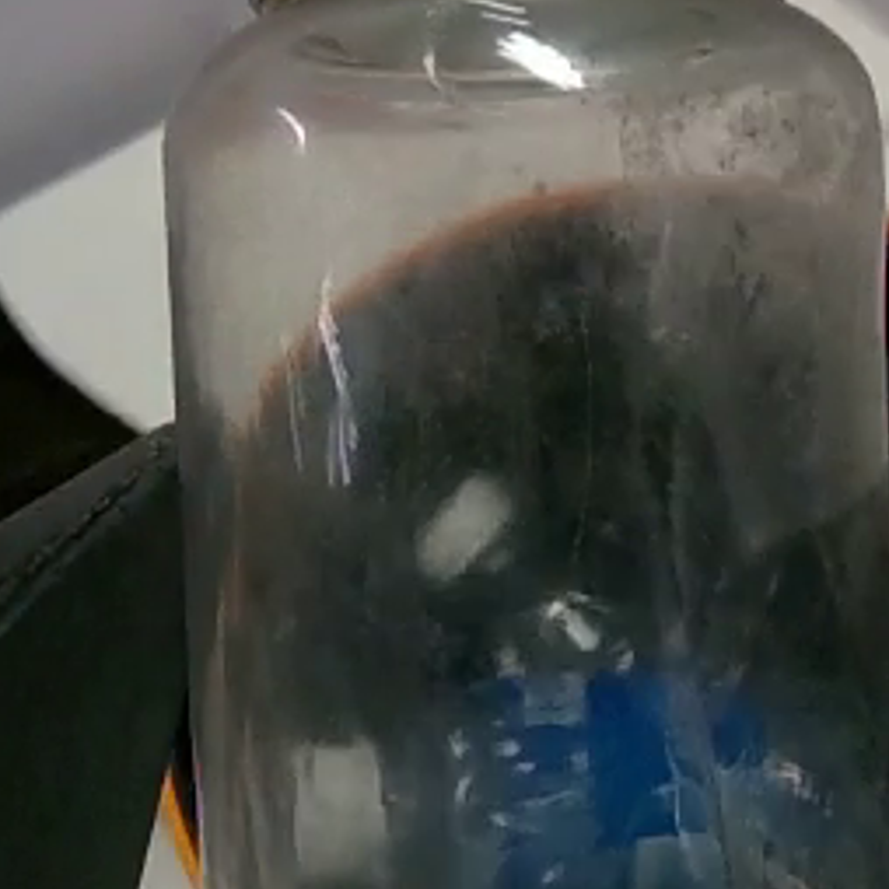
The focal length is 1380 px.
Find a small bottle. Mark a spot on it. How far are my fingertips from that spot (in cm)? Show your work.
Where the fingertips would meet: pixel (537, 460), depth ~ 14.9 cm
Small bottle: pixel (530, 173), depth ~ 11.8 cm
Forward = object depth - fingertip depth = 11.8 - 14.9 = -3.1 cm
Right of the fingertips ~ 0.1 cm
Down from the fingertips ~ -2.8 cm
Total distance = sqrt(forward**2 + right**2 + down**2) = sqrt((-3.1)**2 + 0.1**2 + (-2.8)**2) = 4.2 cm
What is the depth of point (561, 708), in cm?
11.5
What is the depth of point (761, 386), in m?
0.121
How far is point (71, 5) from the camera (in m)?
0.727
